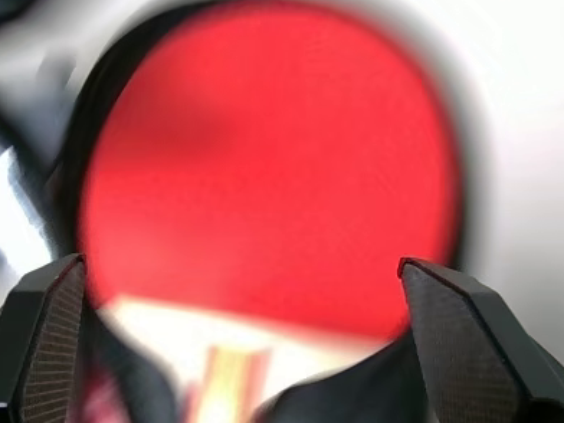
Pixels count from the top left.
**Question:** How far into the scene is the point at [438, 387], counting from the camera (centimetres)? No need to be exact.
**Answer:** 12 cm

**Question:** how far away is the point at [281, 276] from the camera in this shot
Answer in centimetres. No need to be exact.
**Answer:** 25 cm

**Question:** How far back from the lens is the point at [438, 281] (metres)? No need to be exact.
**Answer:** 0.12 m

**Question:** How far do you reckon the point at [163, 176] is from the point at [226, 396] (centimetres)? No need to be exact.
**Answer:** 11 cm

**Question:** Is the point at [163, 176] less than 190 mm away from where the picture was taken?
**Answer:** no

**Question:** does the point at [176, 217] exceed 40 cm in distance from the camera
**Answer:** no

